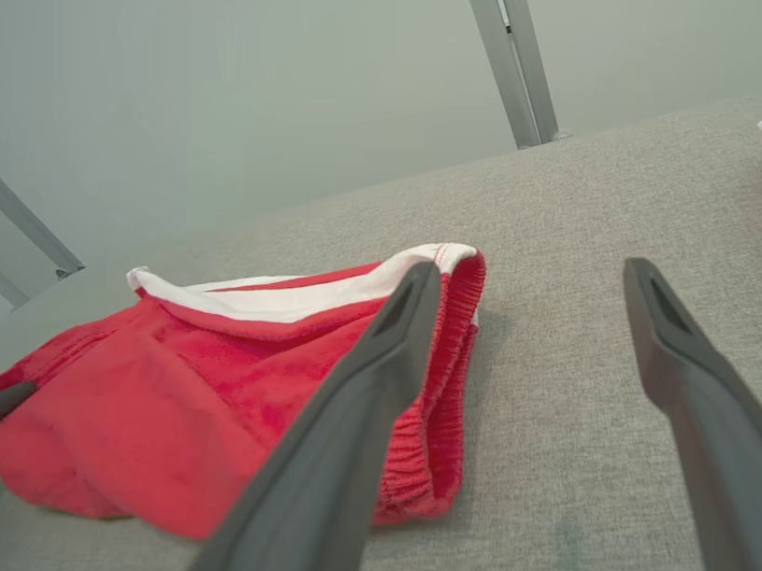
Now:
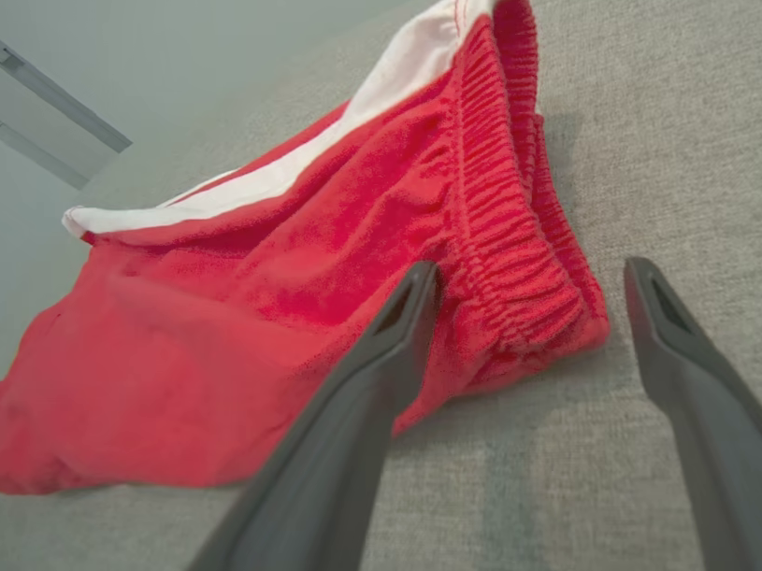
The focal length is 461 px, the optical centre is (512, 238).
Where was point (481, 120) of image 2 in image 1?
hidden
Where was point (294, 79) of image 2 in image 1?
[260, 246]
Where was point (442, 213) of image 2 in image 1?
hidden
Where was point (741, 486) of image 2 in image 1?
on the gripper
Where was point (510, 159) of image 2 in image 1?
hidden
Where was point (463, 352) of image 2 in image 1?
hidden
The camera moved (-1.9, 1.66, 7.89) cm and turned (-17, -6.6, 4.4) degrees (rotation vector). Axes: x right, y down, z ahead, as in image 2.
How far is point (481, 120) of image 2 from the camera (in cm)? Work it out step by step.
Same point in image 1: hidden, so can't triangulate
Depth ≈ 11.7 cm
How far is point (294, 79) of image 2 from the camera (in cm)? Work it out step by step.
Same point in image 1: (260, 246)
Lens distortion: small
Without the rotation = (260, 246) rotated by (17, 6.6, -4.4) degrees = (315, 127)
Disparity in y = 127 - 79 = 48 px
Pixels from centre = 127 - 238 = -111 px
Depth = (focal length × move down - pixels from centre × move ahead) / disparity = (461 × 1.66 - (-111) × 7.89) / 48 = (765.26 - (-875.79)) / 48 = 1641.05 / 48 = 34.2 cm
